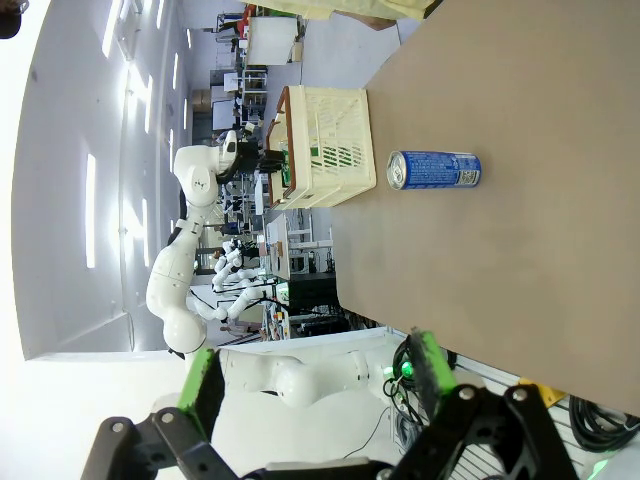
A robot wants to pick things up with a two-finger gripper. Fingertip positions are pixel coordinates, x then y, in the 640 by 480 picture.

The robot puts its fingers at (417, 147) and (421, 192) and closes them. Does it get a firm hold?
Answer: Yes

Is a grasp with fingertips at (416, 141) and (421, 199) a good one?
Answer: Yes

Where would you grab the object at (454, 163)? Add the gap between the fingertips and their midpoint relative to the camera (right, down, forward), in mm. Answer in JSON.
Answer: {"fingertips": [[416, 145], [416, 196]], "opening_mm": 71, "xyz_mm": [133, -104, 474]}

